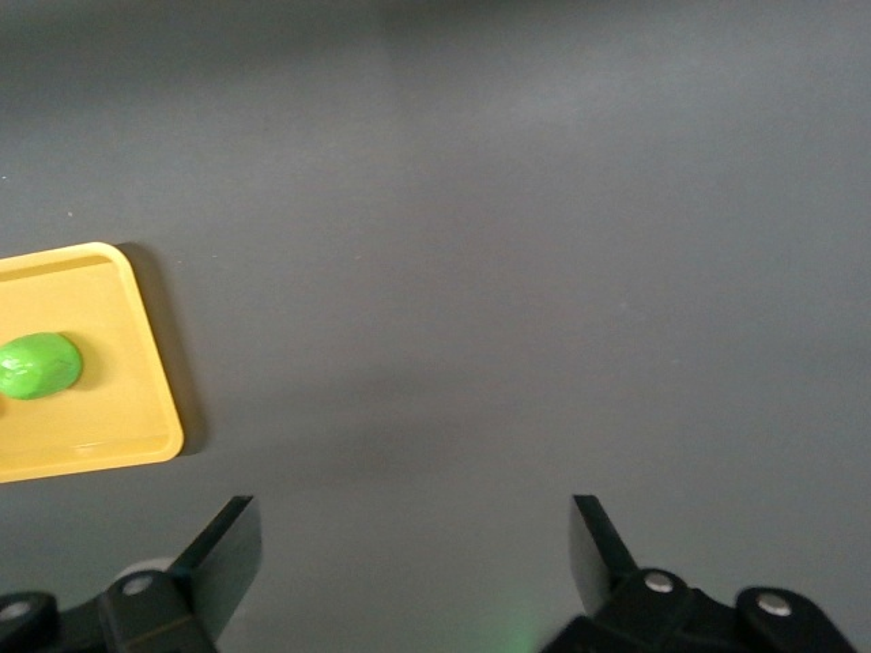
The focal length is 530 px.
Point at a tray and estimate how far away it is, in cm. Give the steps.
Pixel: (116, 418)
Edge pixels: (64, 248), (93, 469)
Size in pixels = √((93 − 64)² + (469 − 248)²) = 223 px
True size ≈ 27.0 cm
Depth = focal length × true size ÷ size in pixels = 530 × 27.0 ÷ 223 = 64.2 cm
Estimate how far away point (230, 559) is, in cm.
13.2
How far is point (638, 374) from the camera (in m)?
0.58
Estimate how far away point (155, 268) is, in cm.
59.7
